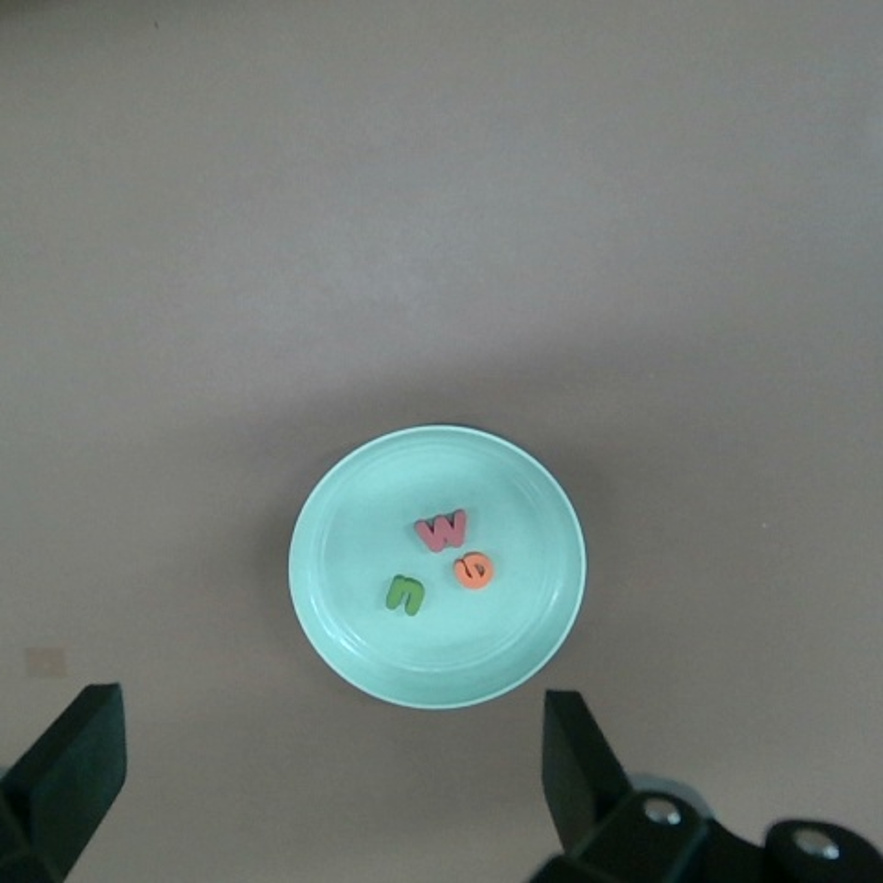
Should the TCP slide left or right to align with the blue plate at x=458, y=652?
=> Right.
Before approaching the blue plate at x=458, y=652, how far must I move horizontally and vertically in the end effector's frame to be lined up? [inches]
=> Right 2.6 inches; down 5.0 inches.
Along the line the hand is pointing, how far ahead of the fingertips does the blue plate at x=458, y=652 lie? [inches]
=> 13.0 inches.
